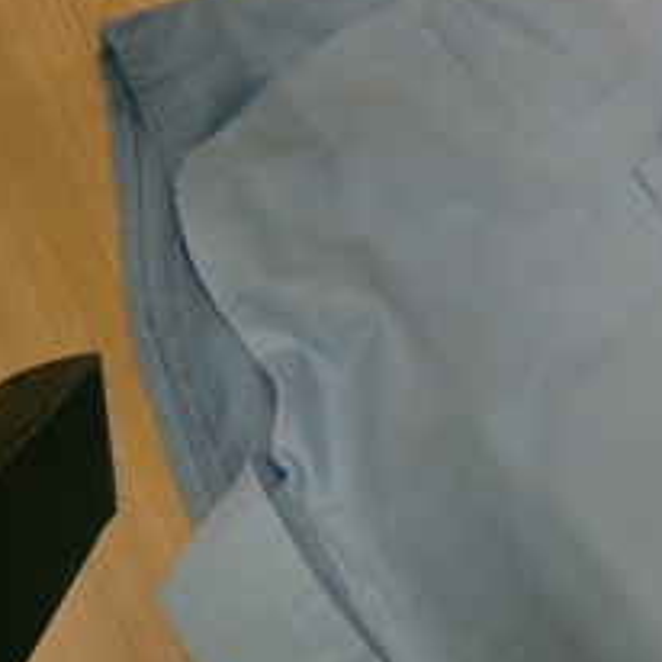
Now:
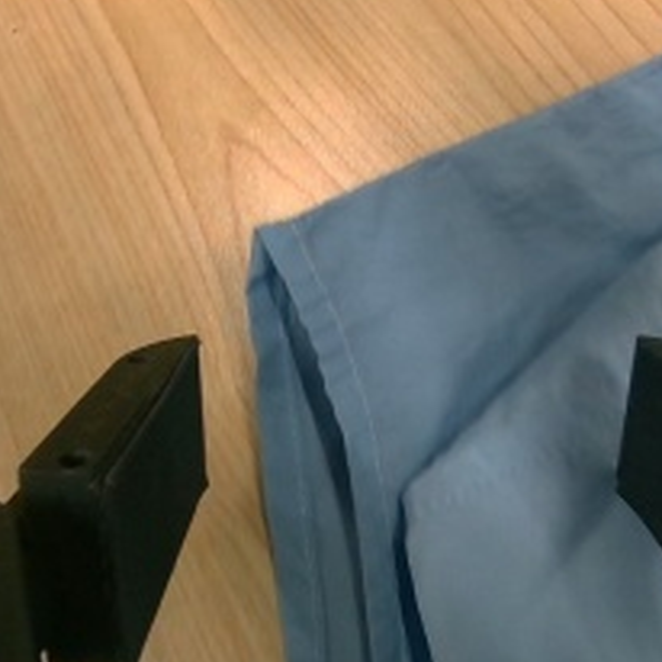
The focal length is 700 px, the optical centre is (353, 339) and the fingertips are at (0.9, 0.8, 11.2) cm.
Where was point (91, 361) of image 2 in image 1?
[23, 118]
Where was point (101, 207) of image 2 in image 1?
[28, 36]
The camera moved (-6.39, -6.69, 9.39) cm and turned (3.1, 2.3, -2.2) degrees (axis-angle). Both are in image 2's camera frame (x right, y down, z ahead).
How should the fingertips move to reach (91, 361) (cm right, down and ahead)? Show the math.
Same point in image 1: (23, 118)
Lens distortion: small
Corrected for the turn = (23, 118) rotated by (-3.1, -2.3, 2.2) degrees = (2, 142)
Shift in y = 142 − 361 = -219 px
Pixels from centre = 142 − 339 = -197 px
Depth = (focal length × move down − pixels from centre × move ahead) ÷ shift = (700 × (-6.69) − (-197) × 9.39) ÷ (-219) = (-4683 − (-1849.83)) ÷ (-219) = -2833.17 ÷ (-219) = 12.9 cm
Right of the camera = (x − centre x) × depth ÷ focal length = (91 − 353) × 12.9 ÷ 700 = -4.8 cm
Down from the camera = (y − centre y) × depth ÷ focal length = (361 − 339) × 12.9 ÷ 700 = 0.4 cm
Offset = (right, down, depth) − fingertips = (-4.8, 0.4, 12.9) − (0.9, 0.8, 11.2) = (-5.7, -0.4, 1.7) cm
Would closing now pinch that exact spot? no
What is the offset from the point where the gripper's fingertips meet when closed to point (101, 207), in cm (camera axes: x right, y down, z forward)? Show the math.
Same point in image 1: (28, 36)
Lens distortion: small
Corrected for the turn = (28, 36) rotated by (-3.1, -2.3, 2.2) degrees = (12, 62)
Shift in y = 62 − 207 = -145 px
Pixels from centre = 62 − 339 = -277 px
Depth = (focal length × move down − pixels from centre × move ahead) ÷ shift = (700 × (-6.69) − (-277) × 9.39) ÷ (-145) = (-4683 − (-2601.03)) ÷ (-145) = -2081.97 ÷ (-145) = 14.4 cm
Right of the camera = (x − centre x) × depth ÷ focal length = (101 − 353) × 14.4 ÷ 700 = -5.2 cm
Down from the camera = (y − centre y) × depth ÷ focal length = (207 − 339) × 14.4 ÷ 700 = -2.7 cm
Offset = (right, down, depth) − fingertips = (-5.2, -2.7, 14.4) − (0.9, 0.8, 11.2) = (-6.1, -3.5, 3.2) cm
Would closing now pinch that exact spot? no
